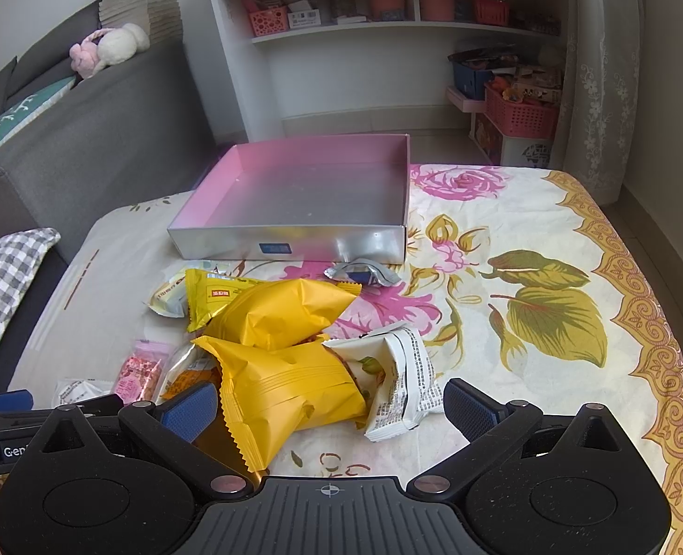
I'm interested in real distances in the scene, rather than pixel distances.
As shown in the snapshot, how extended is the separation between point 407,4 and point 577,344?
1.00m

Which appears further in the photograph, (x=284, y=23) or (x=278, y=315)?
(x=284, y=23)

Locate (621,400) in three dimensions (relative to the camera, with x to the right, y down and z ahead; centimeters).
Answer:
(23.2, 9.6, 20.4)

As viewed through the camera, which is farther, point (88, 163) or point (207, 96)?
point (207, 96)

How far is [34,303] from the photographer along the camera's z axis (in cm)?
39.4

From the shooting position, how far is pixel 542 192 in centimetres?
39.4

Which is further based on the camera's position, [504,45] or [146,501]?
[504,45]

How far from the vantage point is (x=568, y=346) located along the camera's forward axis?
0.25 m

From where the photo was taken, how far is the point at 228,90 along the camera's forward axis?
1.05 metres

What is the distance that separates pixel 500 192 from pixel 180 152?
2.944 feet

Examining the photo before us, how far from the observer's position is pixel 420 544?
1.56 inches

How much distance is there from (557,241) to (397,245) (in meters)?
0.19

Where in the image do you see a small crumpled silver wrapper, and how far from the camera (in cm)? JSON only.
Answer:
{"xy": [362, 273], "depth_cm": 30.0}

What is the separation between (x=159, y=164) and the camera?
2.661ft

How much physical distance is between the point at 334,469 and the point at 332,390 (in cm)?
7.4

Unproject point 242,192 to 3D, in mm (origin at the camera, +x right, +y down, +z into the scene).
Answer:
(-133, -116, 450)

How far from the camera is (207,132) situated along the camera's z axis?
1095 mm

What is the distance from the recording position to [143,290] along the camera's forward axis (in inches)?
13.90
